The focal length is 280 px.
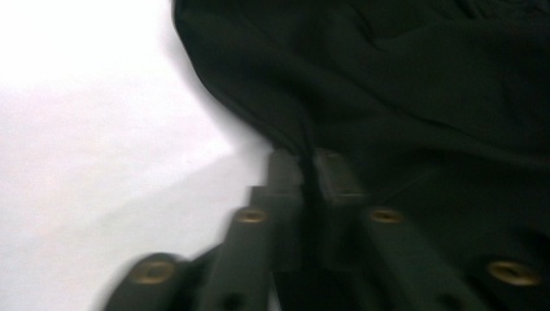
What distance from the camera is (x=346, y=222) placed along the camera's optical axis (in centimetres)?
7.1

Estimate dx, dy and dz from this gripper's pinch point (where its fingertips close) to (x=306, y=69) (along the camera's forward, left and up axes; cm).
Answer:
(0.2, -0.3, 4.3)

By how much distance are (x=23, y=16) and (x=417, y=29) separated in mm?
189

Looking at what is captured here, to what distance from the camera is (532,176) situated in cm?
11.9

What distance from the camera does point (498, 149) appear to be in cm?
12.2

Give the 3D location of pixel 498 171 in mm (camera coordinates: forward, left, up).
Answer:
(115, -92, -7)

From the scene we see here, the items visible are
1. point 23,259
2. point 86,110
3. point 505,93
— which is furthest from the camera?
point 505,93

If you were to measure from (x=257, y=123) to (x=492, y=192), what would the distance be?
97 mm

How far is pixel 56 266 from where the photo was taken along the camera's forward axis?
87 mm

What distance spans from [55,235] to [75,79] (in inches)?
2.41

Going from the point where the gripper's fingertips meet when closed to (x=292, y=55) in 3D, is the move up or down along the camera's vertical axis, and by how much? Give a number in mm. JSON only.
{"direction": "up", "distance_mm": 51}

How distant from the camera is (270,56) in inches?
4.44

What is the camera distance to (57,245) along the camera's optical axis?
89 mm

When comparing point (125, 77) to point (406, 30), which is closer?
point (125, 77)

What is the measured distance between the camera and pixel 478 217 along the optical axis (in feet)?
0.340

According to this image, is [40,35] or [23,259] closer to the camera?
[23,259]

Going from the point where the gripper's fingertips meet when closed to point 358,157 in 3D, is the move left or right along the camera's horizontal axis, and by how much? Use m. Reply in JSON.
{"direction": "right", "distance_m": 0.021}

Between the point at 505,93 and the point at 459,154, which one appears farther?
the point at 505,93

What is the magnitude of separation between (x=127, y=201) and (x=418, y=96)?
5.12 inches

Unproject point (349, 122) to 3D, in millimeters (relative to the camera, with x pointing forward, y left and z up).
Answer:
(110, -29, 13)

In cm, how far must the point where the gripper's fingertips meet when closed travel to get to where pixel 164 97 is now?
6.5

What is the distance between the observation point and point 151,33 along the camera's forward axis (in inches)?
5.09

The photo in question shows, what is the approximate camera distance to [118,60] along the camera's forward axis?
12.0 centimetres

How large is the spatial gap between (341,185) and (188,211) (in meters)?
0.057

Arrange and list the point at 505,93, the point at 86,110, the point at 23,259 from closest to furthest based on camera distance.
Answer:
1. the point at 23,259
2. the point at 86,110
3. the point at 505,93

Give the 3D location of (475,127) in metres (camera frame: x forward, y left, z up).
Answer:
(0.128, -0.092, 0.013)

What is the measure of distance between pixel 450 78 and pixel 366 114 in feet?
0.212
